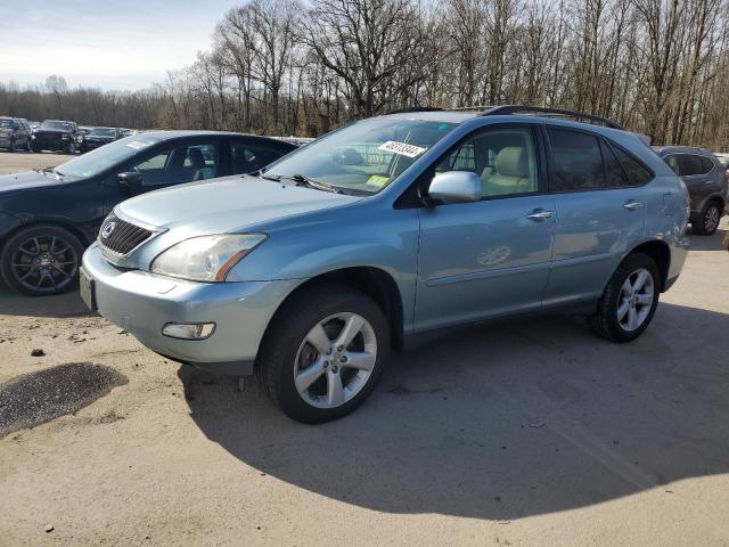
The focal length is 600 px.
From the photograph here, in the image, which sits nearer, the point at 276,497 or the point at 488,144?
the point at 276,497

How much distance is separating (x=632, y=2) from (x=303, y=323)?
1153 inches

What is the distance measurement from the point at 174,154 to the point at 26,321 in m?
2.31

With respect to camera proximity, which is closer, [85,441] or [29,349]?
[85,441]

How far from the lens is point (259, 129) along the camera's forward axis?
191 feet

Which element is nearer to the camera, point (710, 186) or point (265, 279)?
point (265, 279)

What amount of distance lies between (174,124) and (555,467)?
6346cm

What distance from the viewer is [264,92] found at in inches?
2323

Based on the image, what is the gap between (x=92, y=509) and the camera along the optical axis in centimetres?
260

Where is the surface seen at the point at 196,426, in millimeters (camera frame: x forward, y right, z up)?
(3355, -944, -861)

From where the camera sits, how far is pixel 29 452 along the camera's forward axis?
301cm

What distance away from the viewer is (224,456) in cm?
307

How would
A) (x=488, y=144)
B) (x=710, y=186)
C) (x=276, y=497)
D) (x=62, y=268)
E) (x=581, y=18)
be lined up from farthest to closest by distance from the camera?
(x=581, y=18) → (x=710, y=186) → (x=62, y=268) → (x=488, y=144) → (x=276, y=497)

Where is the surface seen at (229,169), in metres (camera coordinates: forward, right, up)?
(6.59, -1.49, 1.15)

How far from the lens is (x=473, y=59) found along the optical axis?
26844mm

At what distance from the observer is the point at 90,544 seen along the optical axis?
7.85 feet

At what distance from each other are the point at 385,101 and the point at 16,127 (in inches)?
811

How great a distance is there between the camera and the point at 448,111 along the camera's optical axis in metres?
4.64

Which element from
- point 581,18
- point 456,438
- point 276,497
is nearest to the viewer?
point 276,497

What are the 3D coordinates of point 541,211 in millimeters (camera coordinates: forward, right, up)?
(4176, 1238, 434)

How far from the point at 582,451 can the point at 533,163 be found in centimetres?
204

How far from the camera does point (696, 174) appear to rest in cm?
1171

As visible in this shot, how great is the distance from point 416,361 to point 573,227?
4.99ft
